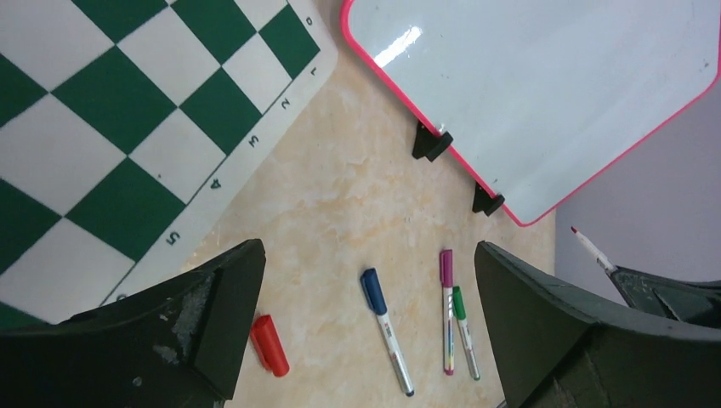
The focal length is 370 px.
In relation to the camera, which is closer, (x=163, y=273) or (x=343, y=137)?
(x=163, y=273)

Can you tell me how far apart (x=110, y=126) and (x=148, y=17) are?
0.194 feet

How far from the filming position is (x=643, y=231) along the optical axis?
739mm

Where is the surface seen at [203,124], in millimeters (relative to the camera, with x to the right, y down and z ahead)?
(-90, -44, 202)

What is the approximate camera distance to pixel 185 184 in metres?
0.195

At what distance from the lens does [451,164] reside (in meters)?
0.424

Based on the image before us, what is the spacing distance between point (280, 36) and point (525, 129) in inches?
10.94

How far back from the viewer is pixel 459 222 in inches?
17.40

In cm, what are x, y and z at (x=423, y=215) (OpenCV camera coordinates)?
(5.9, 1.2, 38.0)

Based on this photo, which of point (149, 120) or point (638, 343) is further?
point (149, 120)

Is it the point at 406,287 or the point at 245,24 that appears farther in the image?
the point at 406,287

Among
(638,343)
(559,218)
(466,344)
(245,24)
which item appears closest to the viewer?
(638,343)

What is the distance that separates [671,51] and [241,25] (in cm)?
44.0

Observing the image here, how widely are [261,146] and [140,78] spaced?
0.242 ft

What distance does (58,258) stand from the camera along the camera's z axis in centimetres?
15.4

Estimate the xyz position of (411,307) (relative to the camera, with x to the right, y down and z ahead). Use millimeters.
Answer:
(44, 102, 362)

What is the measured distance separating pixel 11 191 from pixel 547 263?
0.792 meters

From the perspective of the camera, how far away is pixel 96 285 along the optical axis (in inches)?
6.48

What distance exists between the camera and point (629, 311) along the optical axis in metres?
0.079

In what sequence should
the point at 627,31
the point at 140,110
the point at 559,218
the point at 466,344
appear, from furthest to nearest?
the point at 559,218 → the point at 466,344 → the point at 627,31 → the point at 140,110

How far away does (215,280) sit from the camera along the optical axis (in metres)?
0.099

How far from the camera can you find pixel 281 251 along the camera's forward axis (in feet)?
0.801

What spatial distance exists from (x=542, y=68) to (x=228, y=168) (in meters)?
0.302
